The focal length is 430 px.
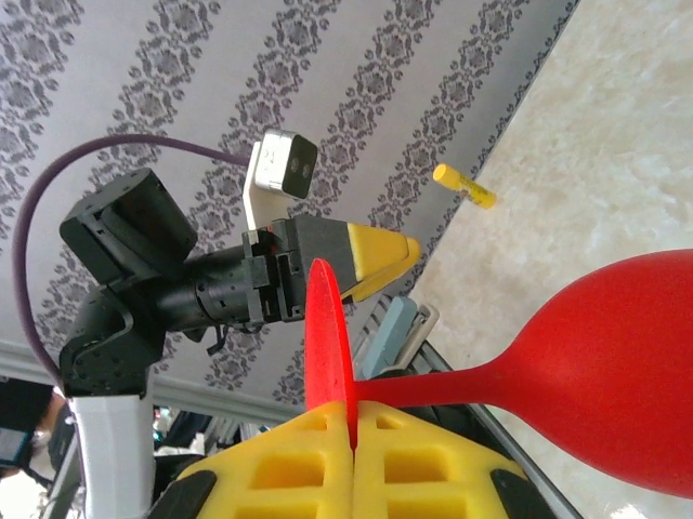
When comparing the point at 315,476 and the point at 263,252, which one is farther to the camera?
the point at 263,252

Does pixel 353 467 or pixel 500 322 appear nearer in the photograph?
pixel 353 467

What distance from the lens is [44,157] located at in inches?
21.69

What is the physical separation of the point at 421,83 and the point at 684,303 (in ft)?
2.076

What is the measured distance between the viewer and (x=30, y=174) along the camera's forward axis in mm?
554

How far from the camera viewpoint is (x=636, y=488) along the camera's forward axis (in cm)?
36.1

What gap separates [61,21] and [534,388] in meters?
0.639

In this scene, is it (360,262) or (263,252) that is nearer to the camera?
(360,262)

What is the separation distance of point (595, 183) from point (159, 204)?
1.545 feet

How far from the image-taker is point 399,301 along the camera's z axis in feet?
2.083

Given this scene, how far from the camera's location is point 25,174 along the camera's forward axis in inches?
21.73

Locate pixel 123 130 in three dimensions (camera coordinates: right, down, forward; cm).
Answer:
(-29.9, -18.0, 56.8)

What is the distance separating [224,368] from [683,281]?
0.734 m

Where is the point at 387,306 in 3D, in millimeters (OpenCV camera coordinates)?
(73, 77, 777)

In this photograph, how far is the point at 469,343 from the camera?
0.576 m

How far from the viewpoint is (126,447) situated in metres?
0.360

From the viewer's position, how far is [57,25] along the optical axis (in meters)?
0.504

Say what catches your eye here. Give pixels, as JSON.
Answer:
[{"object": "glass", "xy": [606, 368]}]
